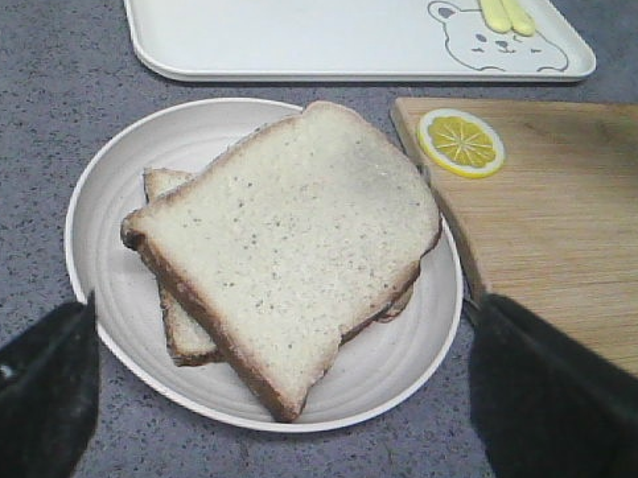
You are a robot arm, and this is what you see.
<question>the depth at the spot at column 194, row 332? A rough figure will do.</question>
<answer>Approximately 29 cm.</answer>
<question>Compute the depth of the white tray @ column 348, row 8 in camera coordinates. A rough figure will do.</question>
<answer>Approximately 53 cm.</answer>
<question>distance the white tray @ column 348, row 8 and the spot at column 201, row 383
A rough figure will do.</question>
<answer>Approximately 36 cm.</answer>
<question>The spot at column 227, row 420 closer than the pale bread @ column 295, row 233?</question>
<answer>Yes.</answer>
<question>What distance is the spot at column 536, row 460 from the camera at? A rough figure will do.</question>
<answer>Approximately 9 cm.</answer>
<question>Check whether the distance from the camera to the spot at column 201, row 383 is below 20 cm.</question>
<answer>No.</answer>
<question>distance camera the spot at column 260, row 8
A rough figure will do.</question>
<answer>Approximately 49 cm.</answer>
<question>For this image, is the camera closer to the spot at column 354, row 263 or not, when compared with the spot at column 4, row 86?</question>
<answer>Yes.</answer>
